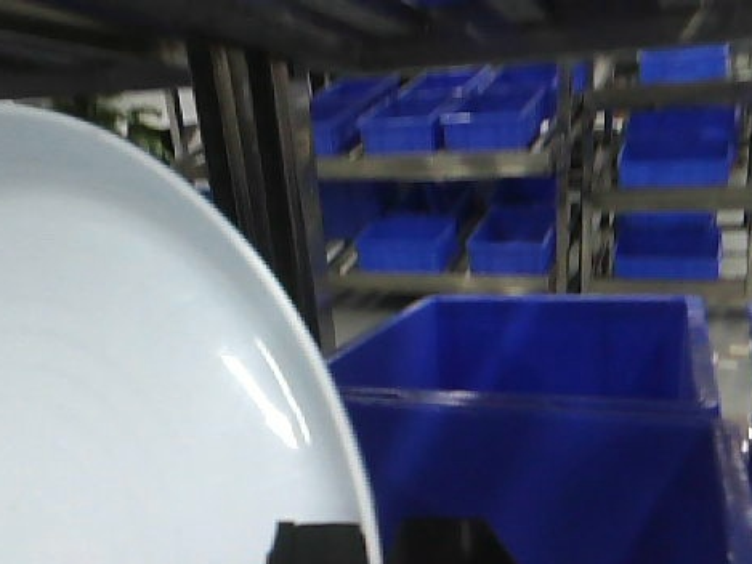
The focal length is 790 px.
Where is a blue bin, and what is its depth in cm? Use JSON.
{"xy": [637, 353], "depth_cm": 96.5}
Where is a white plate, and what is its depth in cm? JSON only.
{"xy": [103, 407], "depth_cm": 16.6}
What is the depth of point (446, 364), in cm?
103.1
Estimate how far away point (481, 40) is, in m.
0.861
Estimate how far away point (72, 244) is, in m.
0.166
